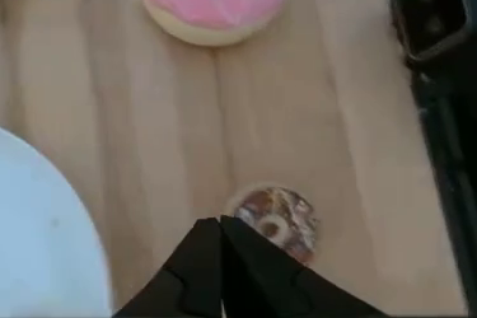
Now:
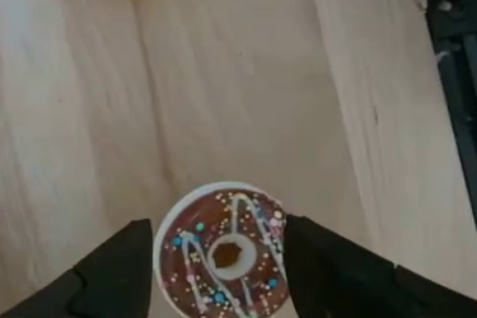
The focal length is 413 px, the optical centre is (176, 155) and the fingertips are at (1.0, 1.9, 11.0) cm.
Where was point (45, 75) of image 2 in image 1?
[157, 110]
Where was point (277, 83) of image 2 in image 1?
[306, 123]
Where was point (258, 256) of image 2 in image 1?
[289, 229]
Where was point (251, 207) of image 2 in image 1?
[285, 197]
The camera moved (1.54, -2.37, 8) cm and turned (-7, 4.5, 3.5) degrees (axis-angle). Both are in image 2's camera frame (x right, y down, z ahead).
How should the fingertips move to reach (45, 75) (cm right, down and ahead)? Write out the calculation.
Same point in image 1: (157, 110)
Lens distortion: small
With the camera's turn undone = (157, 110) rotated by (7, -4.5, -3.5) degrees = (119, 60)
Disparity in x = 119 - 45 = 74 px
Pixels from centre = 119 - 176 = -57 px
Depth = (focal length * move right - pixels from centre * move ahead) / disparity = (413 * 1.54 - (-57) * 8) / 74 = (636.02 - (-456)) / 74 = 1092.02 / 74 = 14.8 cm
Right of the camera = (x - centre x) * depth / focal length = (45 - 176) * 14.8 / 413 = -4.7 cm
Down from the camera = (y - centre y) * depth / focal length = (75 - 155) * 14.8 / 413 = -2.9 cm
From the fingertips = (right, down, depth) - fingertips = (-4.7, -2.9, 14.8) - (1.0, 1.9, 11.0) = (-5.7, -4.8, 3.8) cm
Between the fingers? no
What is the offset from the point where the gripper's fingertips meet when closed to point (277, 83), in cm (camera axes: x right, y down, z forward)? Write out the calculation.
Same point in image 1: (306, 123)
Lens distortion: small
With the camera's turn undone = (306, 123) rotated by (7, -4.5, -3.5) degrees = (269, 66)
Disparity in y = 66 - 83 = -17 px
Pixels from centre = 66 - 155 = -89 px
Depth = (focal length * move down - pixels from centre * move ahead) / disparity = (413 * (-2.37) - (-89) * 8) / (-17) = (-978.81 - (-712)) / (-17) = -266.81 / (-17) = 15.7 cm
Right of the camera = (x - centre x) * depth / focal length = (277 - 176) * 15.7 / 413 = 3.8 cm
Down from the camera = (y - centre y) * depth / focal length = (83 - 155) * 15.7 / 413 = -2.7 cm
From the fingertips = (right, down, depth) - fingertips = (3.8, -2.7, 15.7) - (1.0, 1.9, 11.0) = (2.8, -4.6, 4.7) cm
Between the fingers? no
